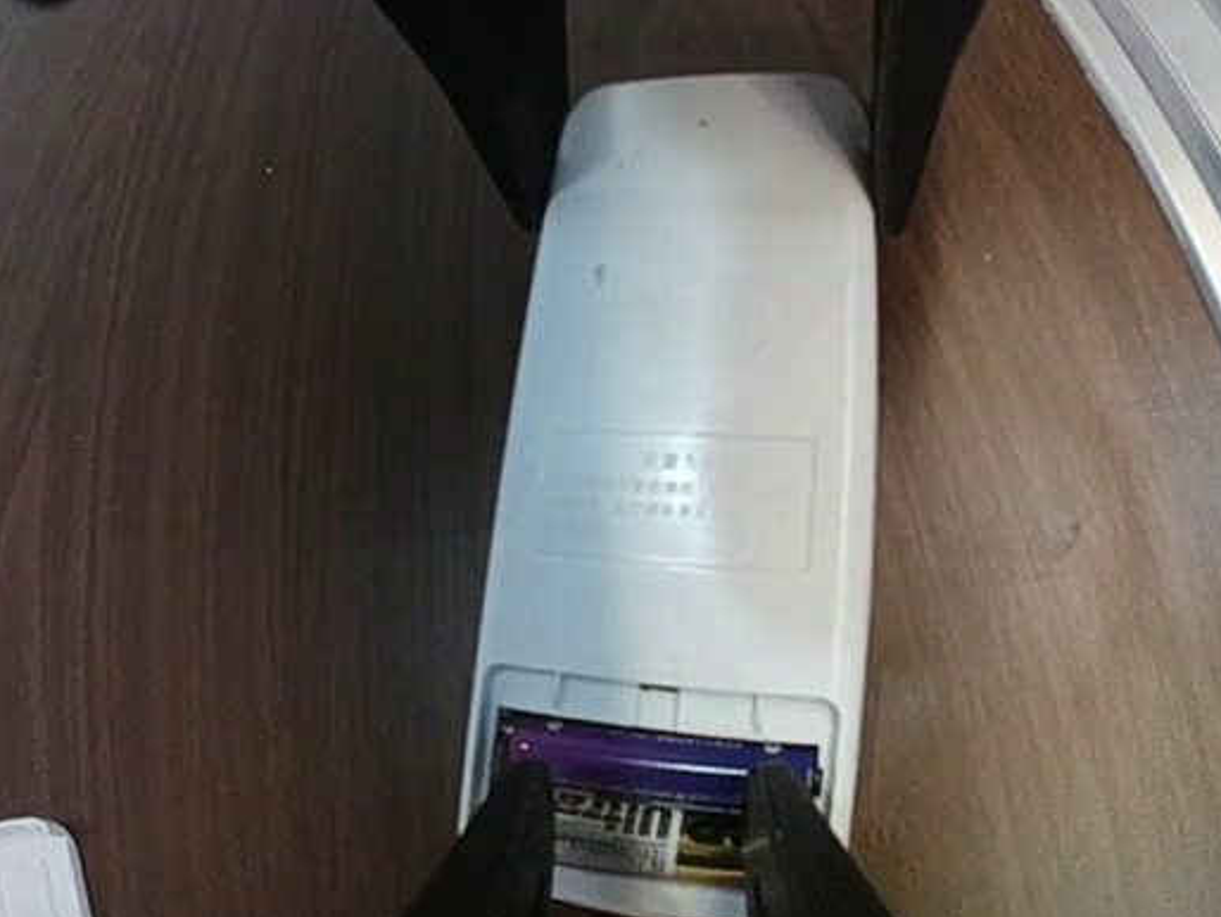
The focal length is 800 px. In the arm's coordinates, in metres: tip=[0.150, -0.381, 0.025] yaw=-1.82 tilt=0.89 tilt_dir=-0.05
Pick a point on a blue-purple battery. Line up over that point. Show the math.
Blue-purple battery: pixel (697, 773)
Spot straight below the gripper: (651, 796)
Offset right in the image ~ 0.006 m
Offset up in the image ~ 0.004 m
Image right, in the arm's axes = (cos(yaw), sin(yaw)) = (cos(-1.82), sin(-1.82)) = (-0.247, -0.969)
Image up, in the arm's axes = (-sin(yaw), cos(yaw)) = (0.969, -0.247)
Move = offset right * image right + offset up * image up = 0.006 * (-0.247, -0.969) + 0.004 * (0.969, -0.247) = (0.002, -0.007) m
Target = tip + move = (0.150, -0.381) + (0.002, -0.007) = (0.152, -0.388) m
Length of the move = sqrt(0.002**2 + (-0.007)**2) = 0.007 m
Lined up to begin with (within 0.02 m)? 0.007 < 0.02, so yes
